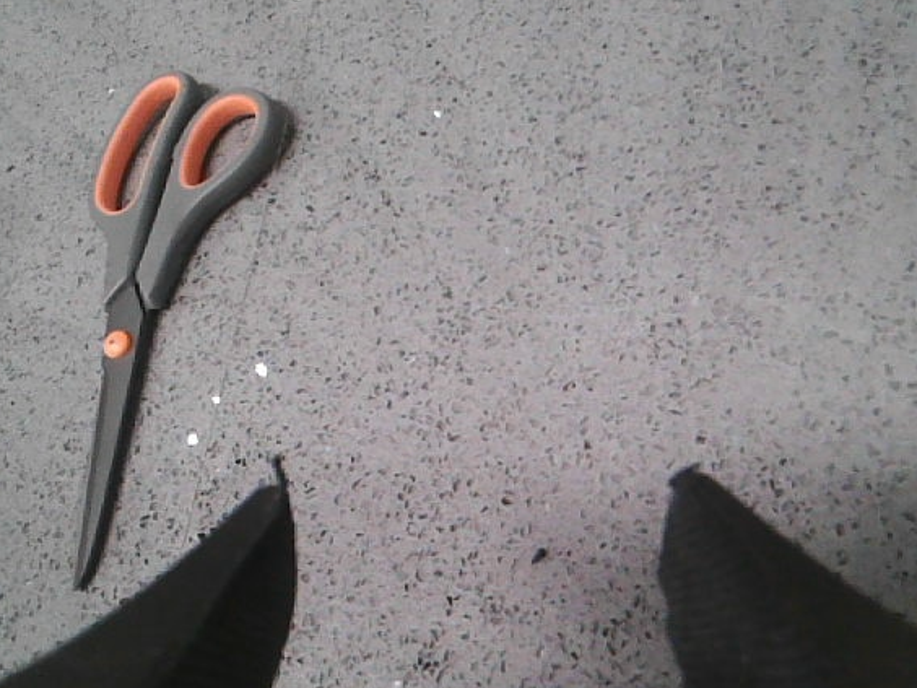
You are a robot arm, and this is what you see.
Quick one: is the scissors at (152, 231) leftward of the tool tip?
Yep.
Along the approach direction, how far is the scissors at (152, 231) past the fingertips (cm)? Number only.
19.6
